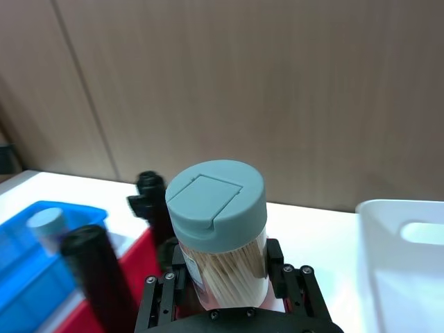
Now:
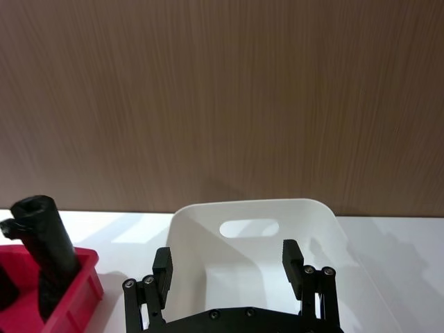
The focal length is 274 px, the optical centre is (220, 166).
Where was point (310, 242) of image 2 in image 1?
out of view
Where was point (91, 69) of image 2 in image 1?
[264, 57]
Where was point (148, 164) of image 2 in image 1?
[302, 154]
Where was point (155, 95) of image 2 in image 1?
[327, 82]
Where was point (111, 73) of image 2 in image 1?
[283, 60]
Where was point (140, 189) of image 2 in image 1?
[287, 180]
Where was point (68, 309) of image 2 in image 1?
hidden
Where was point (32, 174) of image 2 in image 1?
[186, 158]
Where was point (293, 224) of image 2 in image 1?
out of view
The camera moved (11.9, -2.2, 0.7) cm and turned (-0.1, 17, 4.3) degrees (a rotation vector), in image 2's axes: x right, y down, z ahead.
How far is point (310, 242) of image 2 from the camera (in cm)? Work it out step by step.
Match in image 1: out of view, so can't triangulate
Estimated depth: about 36.1 cm
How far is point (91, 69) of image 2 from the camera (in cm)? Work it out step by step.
Match in image 1: (264, 57)
Lens distortion: small
Without the rotation = (264, 57) rotated by (0.1, -17, -4.3) degrees = (174, 56)
Disparity in x = 174 - 91 = 83 px
Pixels from centre = 174 - 220 = -46 px
Depth = (focal length * move right - pixels from centre * move ahead) / disparity = (274 * 11.9 - (-46) * 0.7) / 83 = (3260.6 - (-32.2)) / 83 = 3292.8 / 83 = 39.7 cm
